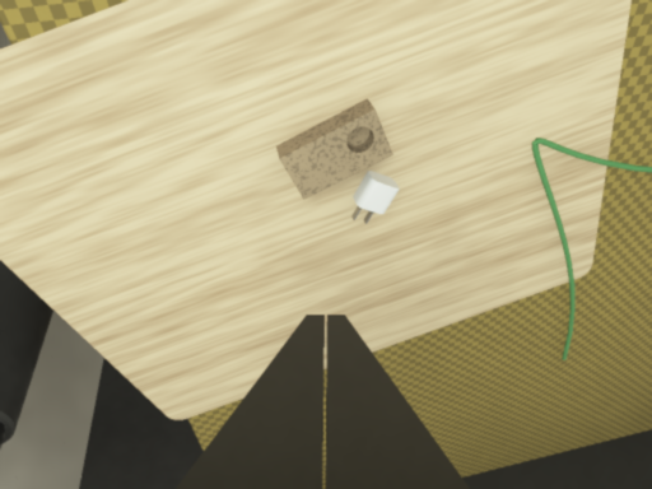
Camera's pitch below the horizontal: 49°
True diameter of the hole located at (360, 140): 2 centimetres
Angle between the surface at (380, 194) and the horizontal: 1°
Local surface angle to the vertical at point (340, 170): 90°
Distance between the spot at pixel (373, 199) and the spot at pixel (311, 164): 7 centimetres
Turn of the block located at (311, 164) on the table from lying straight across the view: 24°
